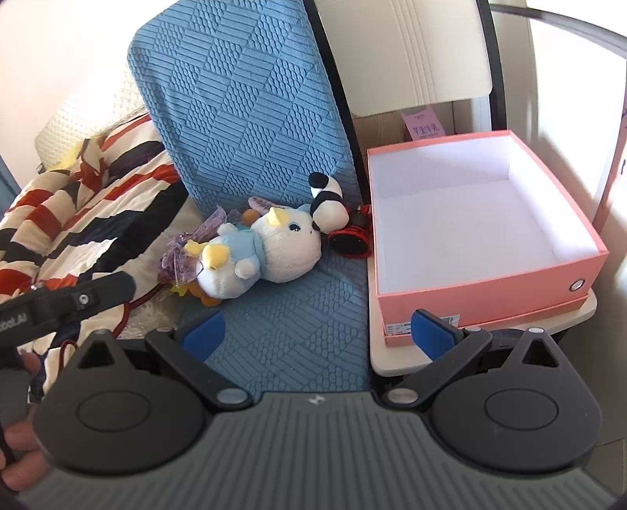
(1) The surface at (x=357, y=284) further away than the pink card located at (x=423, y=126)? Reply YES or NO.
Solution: NO
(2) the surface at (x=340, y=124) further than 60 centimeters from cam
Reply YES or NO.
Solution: NO
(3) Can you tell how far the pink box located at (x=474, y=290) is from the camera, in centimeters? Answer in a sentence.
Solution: From where the picture was taken, the pink box located at (x=474, y=290) is about 25.3 centimeters away.
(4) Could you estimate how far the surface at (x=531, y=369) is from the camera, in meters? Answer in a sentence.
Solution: The estimated depth of the surface at (x=531, y=369) from the camera is 0.057 meters.
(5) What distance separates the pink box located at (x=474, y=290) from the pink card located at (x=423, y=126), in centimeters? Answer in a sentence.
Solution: The estimated distance from the pink card located at (x=423, y=126) to the pink box located at (x=474, y=290) is 98.5 centimeters.
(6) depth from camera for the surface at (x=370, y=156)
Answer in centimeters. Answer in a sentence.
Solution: The distance between the lens and the surface at (x=370, y=156) is 50.0 centimeters.
